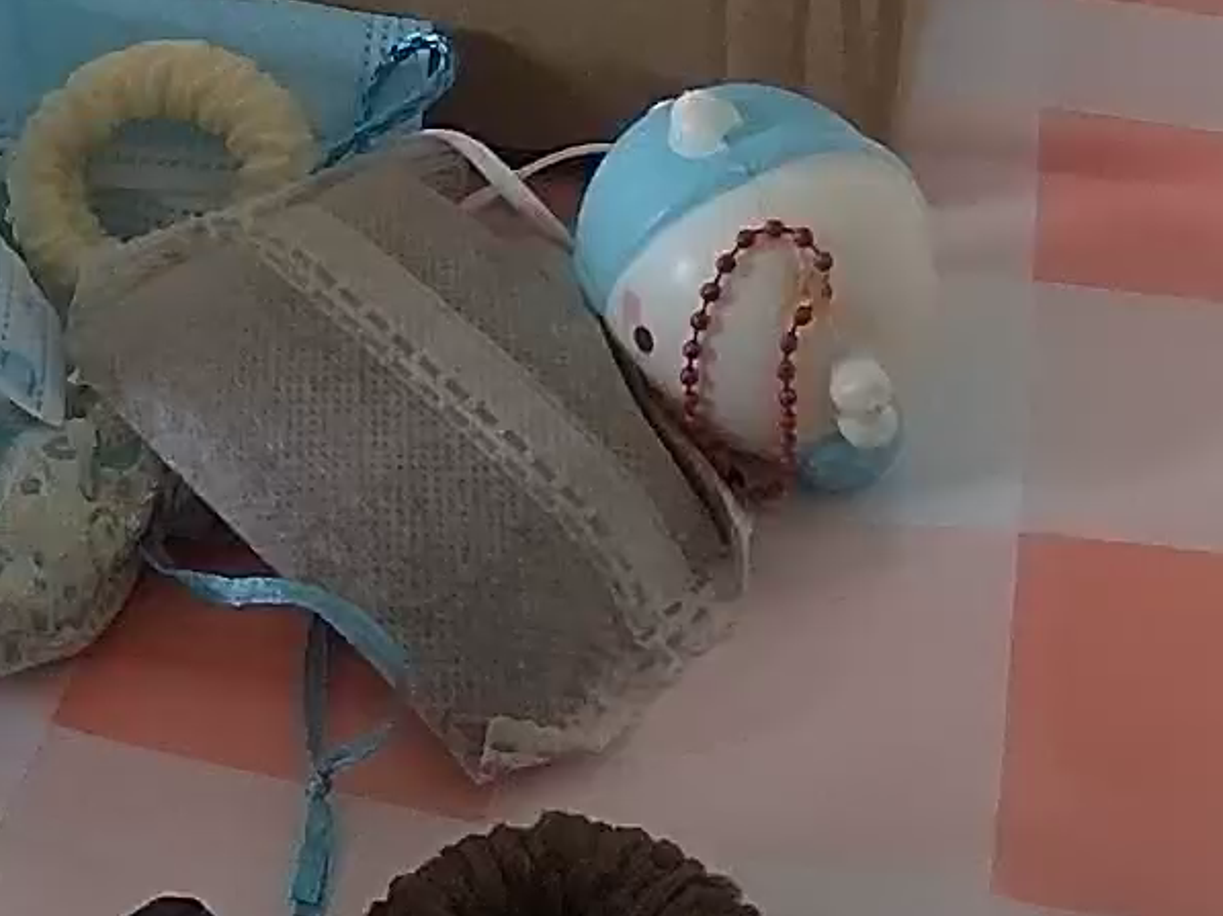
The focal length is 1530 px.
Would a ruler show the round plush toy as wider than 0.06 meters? Nope
